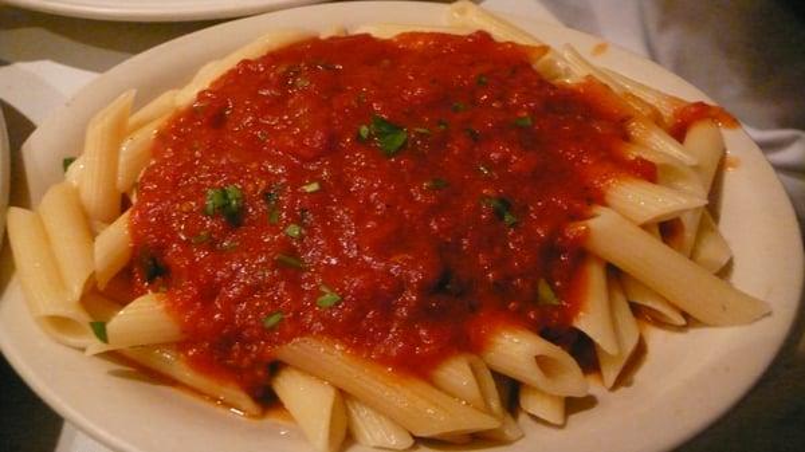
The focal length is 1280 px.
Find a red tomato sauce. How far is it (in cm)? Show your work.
Pixel: (372, 201)
Edge pixels: (134, 246), (650, 165)
Span in the image = √((650 - 134)² + (246 - 165)²) = 522 px
True span ≈ 13.3 cm
Depth = focal length · true span / span in the image = 1280 · 13.3 / 522 = 32.6 cm
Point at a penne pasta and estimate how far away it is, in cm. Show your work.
Pixel: (387, 389)
Edge pixels: (285, 346), (494, 427)
Span in the image = √((494 - 285)² + (427 - 346)²) = 224 px
True span ≈ 5.3 cm
Depth = focal length · true span / span in the image = 1280 · 5.3 / 224 = 30.3 cm
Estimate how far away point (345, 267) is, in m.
0.314
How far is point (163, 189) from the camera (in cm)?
33.8
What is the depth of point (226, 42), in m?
0.403
